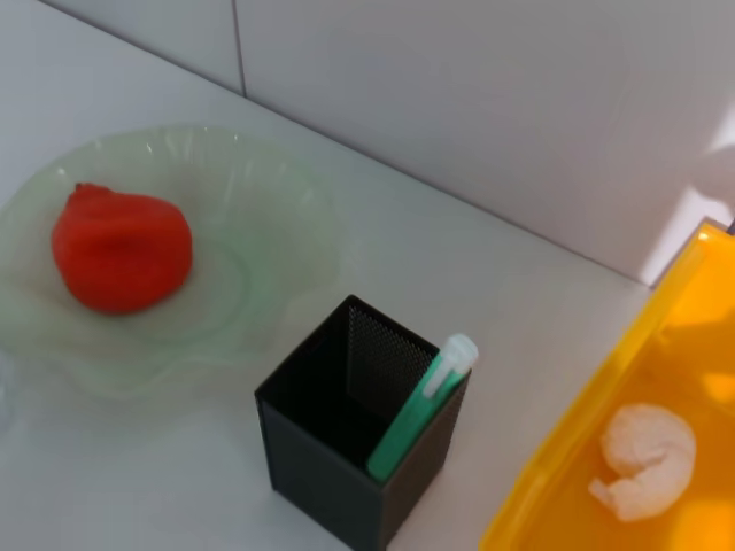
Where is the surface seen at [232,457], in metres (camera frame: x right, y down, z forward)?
(-0.083, 0.105, 0.405)

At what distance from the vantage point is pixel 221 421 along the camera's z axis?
419mm

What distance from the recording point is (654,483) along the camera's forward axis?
14.18 inches

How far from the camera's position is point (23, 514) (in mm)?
378

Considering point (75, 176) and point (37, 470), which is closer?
point (37, 470)

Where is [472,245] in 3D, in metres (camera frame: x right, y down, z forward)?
(0.072, -0.024, 0.518)

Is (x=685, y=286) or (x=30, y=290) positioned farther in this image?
(x=30, y=290)

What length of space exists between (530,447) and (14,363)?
321 mm

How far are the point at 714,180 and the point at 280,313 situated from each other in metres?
0.281

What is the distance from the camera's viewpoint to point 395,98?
1.703 feet

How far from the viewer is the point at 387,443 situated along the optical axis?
339 mm

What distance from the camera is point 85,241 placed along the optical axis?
0.419m

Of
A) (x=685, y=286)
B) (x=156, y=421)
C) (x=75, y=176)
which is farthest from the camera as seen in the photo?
(x=75, y=176)

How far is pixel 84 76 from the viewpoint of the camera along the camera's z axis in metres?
0.626

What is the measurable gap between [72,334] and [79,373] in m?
0.026

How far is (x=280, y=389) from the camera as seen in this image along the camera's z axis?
0.324 meters

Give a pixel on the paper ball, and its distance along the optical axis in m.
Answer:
[643, 454], 0.367 m

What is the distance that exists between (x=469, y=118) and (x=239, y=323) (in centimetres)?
21.4
